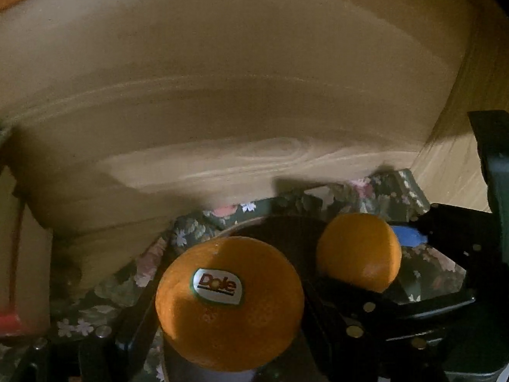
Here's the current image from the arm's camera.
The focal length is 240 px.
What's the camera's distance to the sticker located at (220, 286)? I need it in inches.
around 3.3 in
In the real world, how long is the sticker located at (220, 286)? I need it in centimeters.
around 1.9 cm
